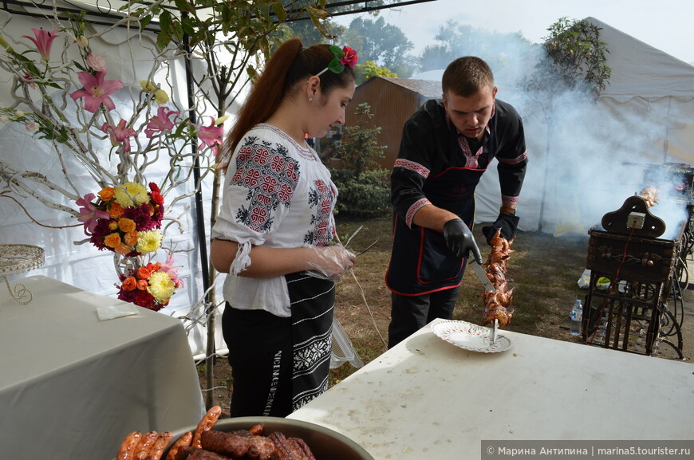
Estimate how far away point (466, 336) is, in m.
1.774
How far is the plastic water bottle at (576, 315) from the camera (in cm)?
471.9
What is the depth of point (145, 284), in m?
2.307
